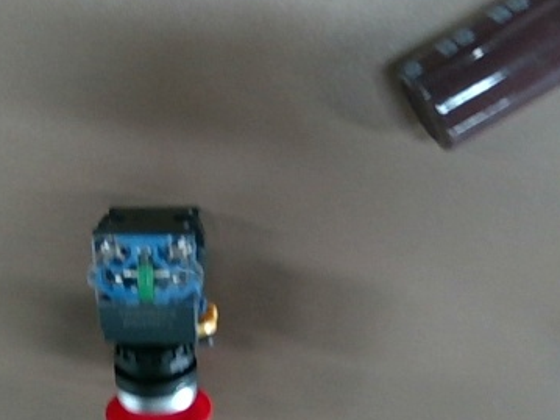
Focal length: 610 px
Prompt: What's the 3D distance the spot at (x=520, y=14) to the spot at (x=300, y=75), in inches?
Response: approx 2.5 in

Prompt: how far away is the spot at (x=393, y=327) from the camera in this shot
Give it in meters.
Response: I'd say 0.230 m.

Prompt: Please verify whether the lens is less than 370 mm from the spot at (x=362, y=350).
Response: Yes

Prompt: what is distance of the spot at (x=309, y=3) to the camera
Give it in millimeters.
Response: Looks like 190 mm.

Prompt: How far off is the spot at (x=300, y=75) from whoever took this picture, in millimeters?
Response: About 197 mm from the camera.

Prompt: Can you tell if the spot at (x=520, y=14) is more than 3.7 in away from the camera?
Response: Yes

